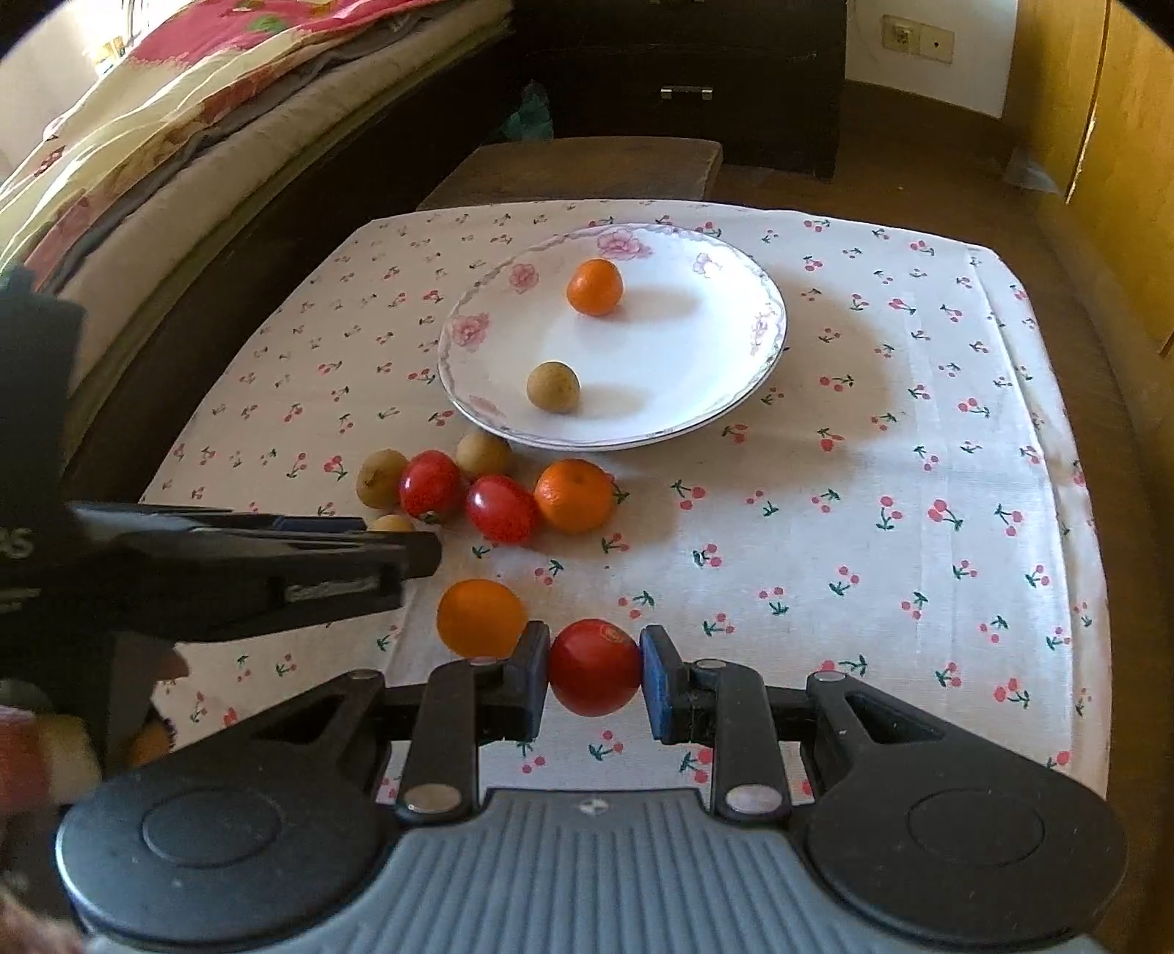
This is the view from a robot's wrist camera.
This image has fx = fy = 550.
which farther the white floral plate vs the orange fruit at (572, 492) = the white floral plate
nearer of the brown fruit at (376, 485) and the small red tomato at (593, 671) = the small red tomato
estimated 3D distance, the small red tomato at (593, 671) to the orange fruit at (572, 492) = 4 inches
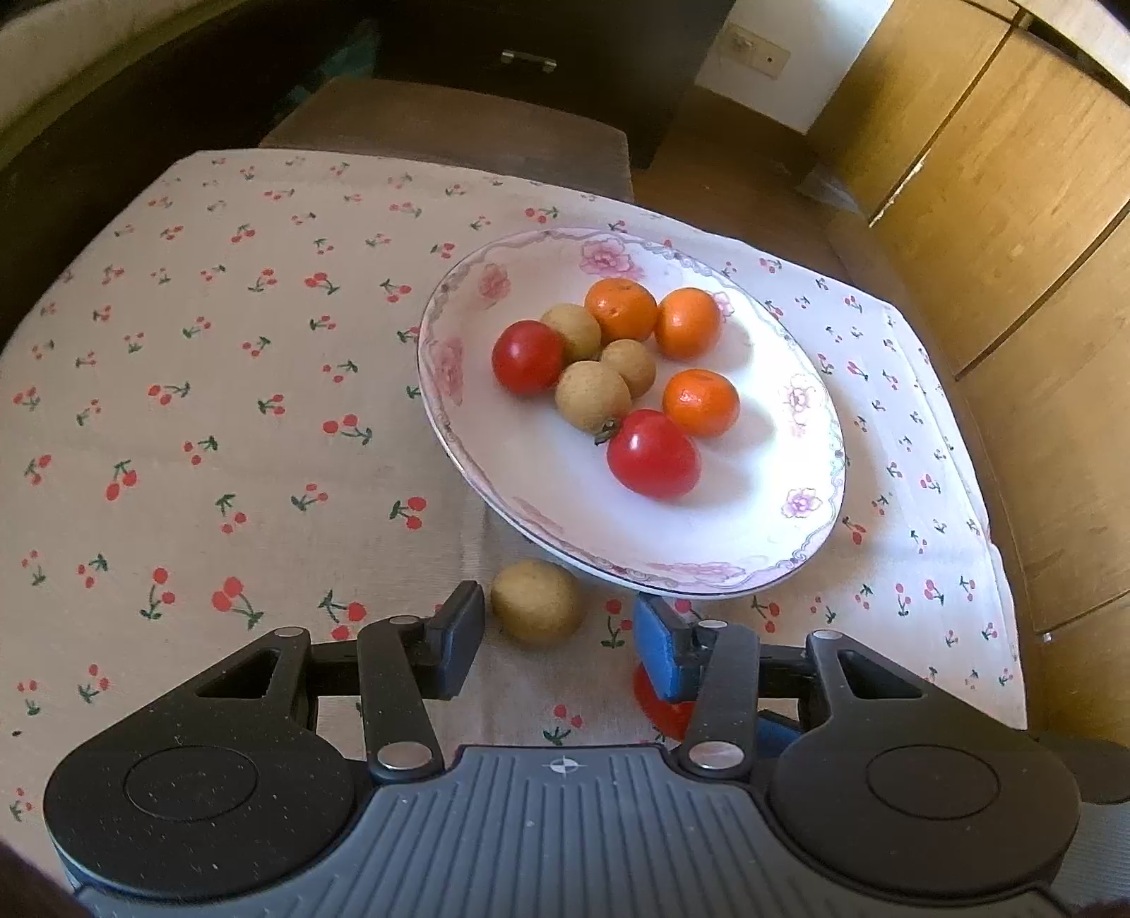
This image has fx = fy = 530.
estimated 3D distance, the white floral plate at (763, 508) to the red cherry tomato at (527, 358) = 4 inches
